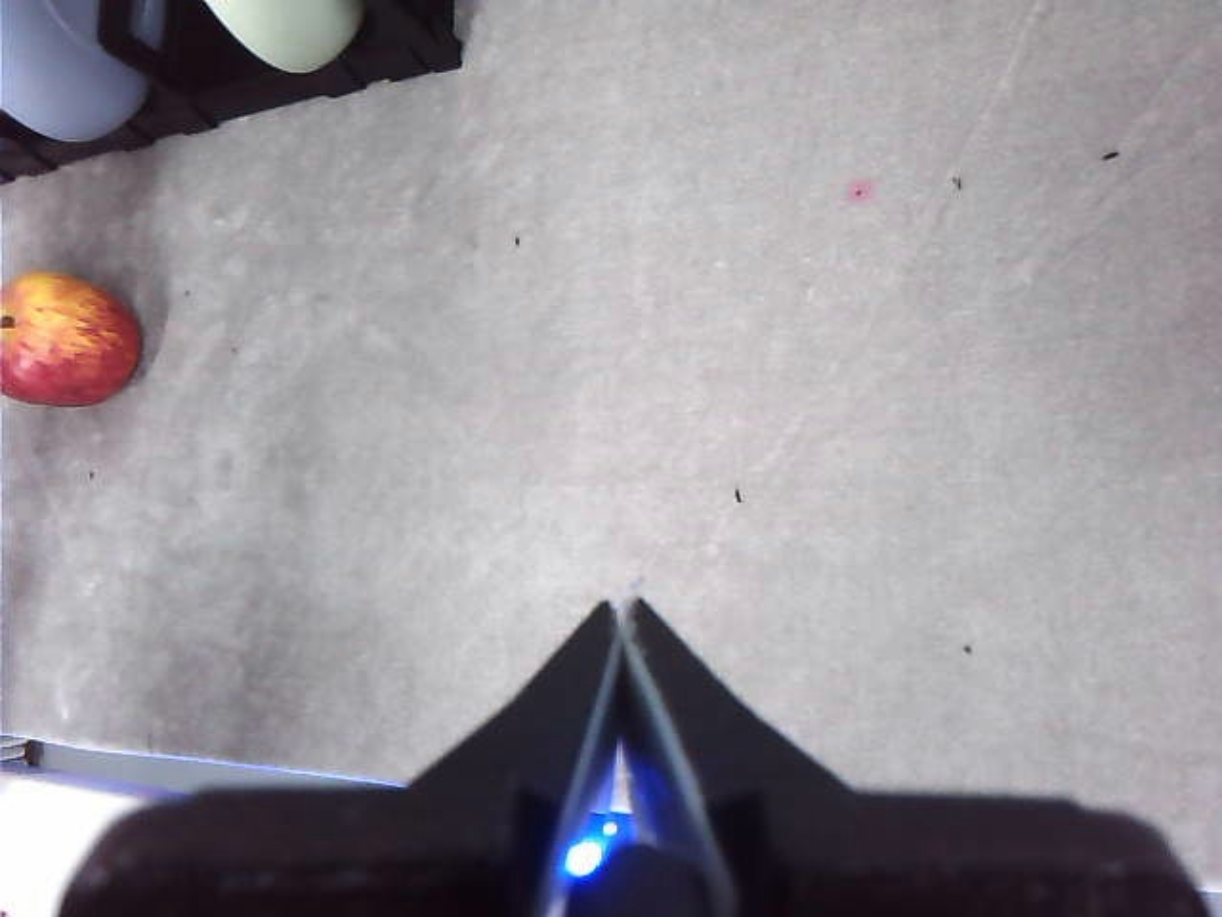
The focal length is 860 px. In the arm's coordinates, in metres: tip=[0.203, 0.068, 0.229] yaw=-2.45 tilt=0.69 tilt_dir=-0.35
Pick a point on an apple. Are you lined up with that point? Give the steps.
Apple: pixel (69, 354)
Where the gripper would land, going straight down: (838, 634)
Offset right in the picture: about -0.387 m
Offset up in the picture: about 0.143 m
Picture right, in the arm's axes = (cos(yaw), sin(yaw)) = (cos(-2.45), sin(-2.45)) = (-0.770, -0.638)
Picture up, in the arm's axes = (-sin(yaw), cos(yaw)) = (0.638, -0.770)
Move = offset right * picture right + offset up * picture up = -0.387 * (-0.770, -0.638) + 0.143 * (0.638, -0.770) = (0.389, 0.137) m
New position = tip + move = (0.203, 0.068) + (0.389, 0.137) = (0.592, 0.205) m
Length of the move = sqrt(0.389^2 + 0.137^2) = 0.412 m
Lined up (within 0.02 m)? 0.412 >= 0.02, so no
